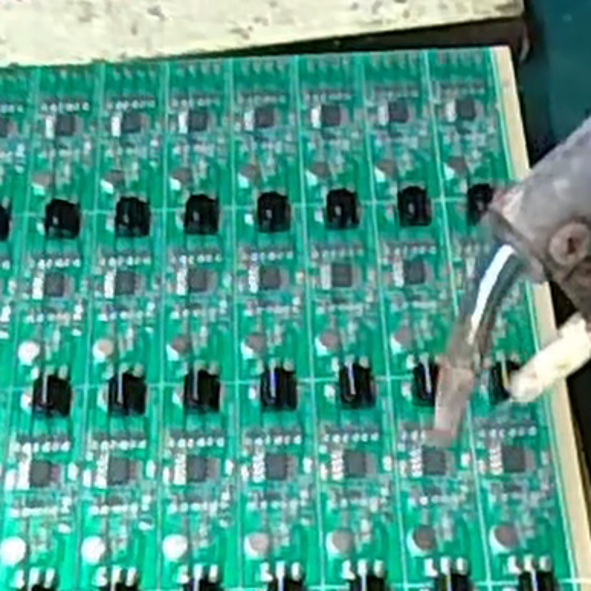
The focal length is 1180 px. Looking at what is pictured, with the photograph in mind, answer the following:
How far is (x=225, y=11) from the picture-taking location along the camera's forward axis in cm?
26.2

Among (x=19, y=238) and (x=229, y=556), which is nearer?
(x=229, y=556)

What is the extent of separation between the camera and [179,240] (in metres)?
0.225

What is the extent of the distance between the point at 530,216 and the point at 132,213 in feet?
0.304

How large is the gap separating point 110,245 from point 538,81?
0.110m

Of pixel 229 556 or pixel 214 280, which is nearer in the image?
pixel 229 556

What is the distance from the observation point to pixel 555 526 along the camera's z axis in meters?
0.196

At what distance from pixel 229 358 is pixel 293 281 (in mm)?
20

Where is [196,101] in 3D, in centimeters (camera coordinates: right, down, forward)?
(-2.0, -4.0, 24.1)

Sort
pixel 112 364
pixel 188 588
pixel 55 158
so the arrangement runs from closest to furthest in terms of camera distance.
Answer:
1. pixel 188 588
2. pixel 112 364
3. pixel 55 158

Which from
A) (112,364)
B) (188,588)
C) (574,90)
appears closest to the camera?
(188,588)

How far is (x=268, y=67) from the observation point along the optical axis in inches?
9.68

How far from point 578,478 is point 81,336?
91 millimetres

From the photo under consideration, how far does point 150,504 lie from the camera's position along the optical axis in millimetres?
198

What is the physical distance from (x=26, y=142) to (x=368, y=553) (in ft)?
0.351

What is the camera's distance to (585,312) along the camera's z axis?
0.562 feet

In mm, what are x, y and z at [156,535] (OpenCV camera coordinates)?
(-23, 40, 195)

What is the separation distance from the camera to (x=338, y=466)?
202 millimetres

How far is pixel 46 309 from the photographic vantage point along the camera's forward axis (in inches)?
8.53

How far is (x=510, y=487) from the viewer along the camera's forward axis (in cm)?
20.0

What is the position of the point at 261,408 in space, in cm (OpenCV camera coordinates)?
(-0.6, 2.0, 20.6)

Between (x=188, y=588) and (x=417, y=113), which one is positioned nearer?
(x=188, y=588)

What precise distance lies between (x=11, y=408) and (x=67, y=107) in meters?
0.068
